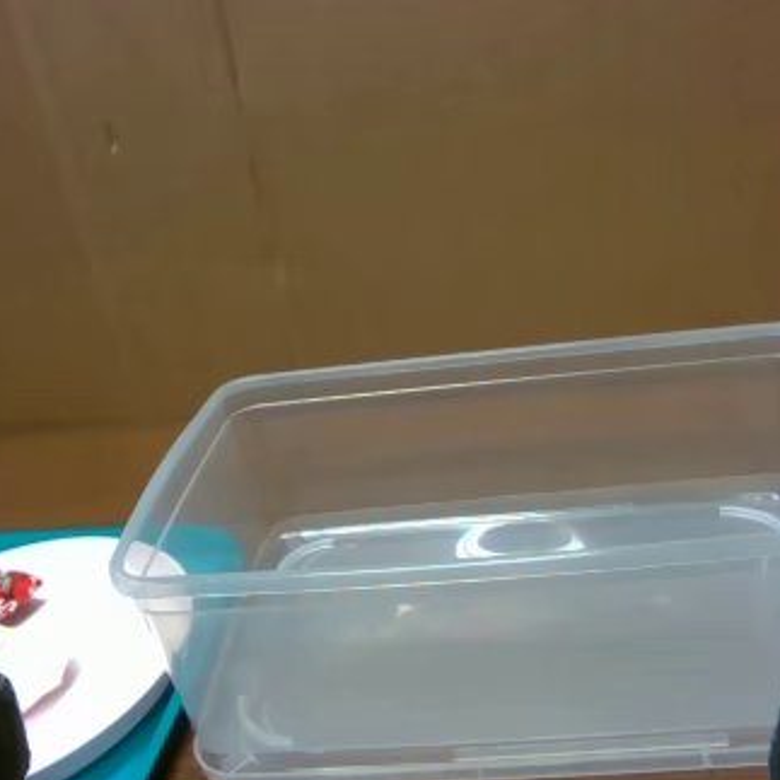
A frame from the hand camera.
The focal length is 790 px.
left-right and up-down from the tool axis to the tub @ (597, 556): right by 6.4 cm, down by 6.9 cm
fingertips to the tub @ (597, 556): 16.9 cm
